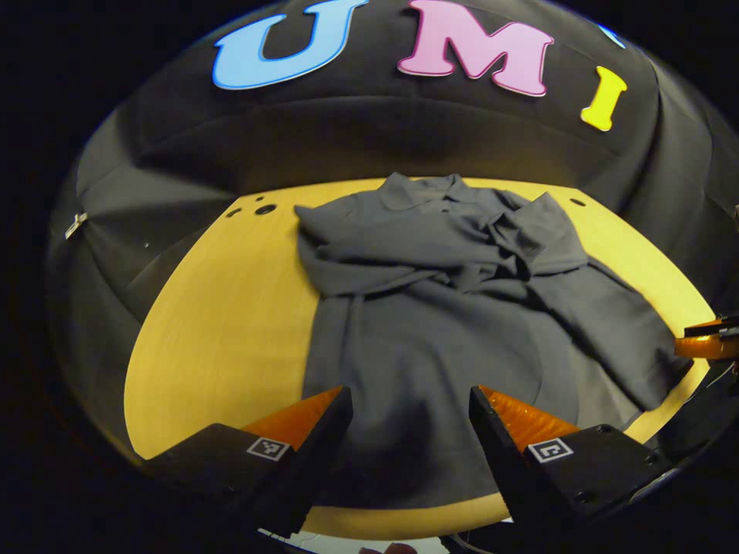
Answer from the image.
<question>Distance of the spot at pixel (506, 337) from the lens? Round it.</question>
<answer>19 centimeters</answer>
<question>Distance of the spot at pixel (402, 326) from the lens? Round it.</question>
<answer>22 centimeters</answer>
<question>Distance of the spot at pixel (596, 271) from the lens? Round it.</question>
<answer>24 centimeters</answer>
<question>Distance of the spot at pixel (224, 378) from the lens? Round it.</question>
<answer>20 centimeters</answer>
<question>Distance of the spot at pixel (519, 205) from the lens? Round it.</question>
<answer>42 centimeters</answer>
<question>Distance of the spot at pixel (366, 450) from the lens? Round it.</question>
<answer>14 centimeters</answer>
